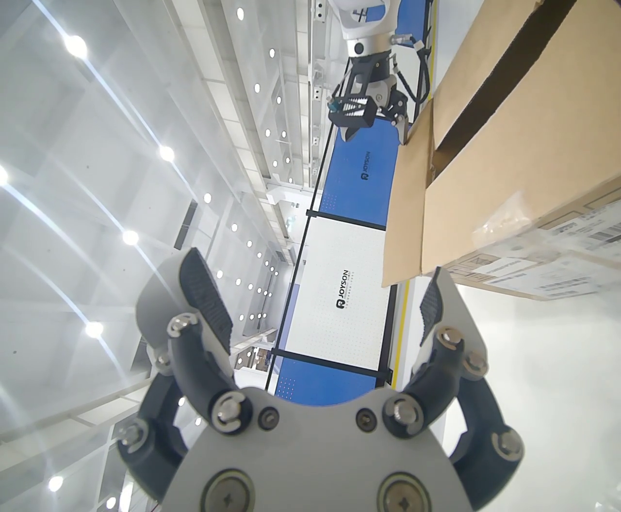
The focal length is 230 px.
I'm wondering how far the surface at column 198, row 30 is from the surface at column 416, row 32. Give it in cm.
~593.4 cm

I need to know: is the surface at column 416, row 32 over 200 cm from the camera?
yes

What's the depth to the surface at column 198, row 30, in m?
~5.714 m

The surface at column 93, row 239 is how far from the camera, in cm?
~562.9 cm

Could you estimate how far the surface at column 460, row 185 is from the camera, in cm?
~23.3 cm

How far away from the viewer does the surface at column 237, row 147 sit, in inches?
~362.7 in

